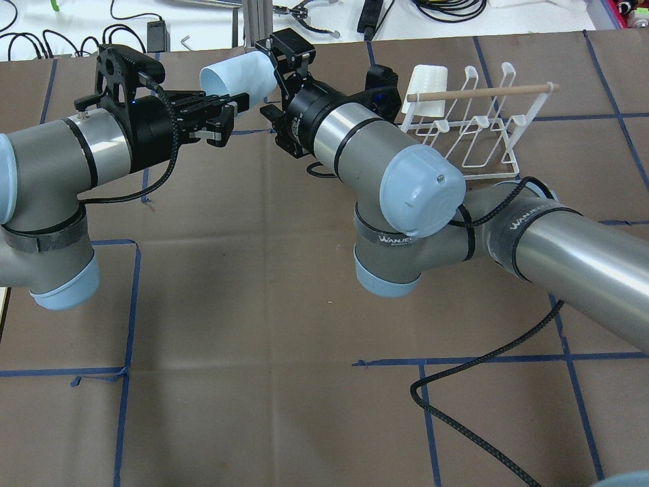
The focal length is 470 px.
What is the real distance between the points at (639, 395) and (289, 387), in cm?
54.8
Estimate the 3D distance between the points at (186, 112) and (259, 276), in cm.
39.0
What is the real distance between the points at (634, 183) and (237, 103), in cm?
80.6
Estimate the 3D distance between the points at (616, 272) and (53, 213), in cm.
48.1
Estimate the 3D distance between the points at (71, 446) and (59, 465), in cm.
3.0
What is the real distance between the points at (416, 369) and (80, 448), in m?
0.55
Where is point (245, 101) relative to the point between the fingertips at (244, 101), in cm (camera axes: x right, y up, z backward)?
0.1, -0.5, 1.7
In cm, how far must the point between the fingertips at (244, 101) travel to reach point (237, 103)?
2.7
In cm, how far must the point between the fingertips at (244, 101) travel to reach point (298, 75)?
9.3
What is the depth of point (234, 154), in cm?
96.1
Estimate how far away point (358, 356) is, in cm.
78.7
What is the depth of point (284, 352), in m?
0.80
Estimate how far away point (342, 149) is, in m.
0.47
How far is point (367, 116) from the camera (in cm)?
47.8
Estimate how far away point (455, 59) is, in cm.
103.6
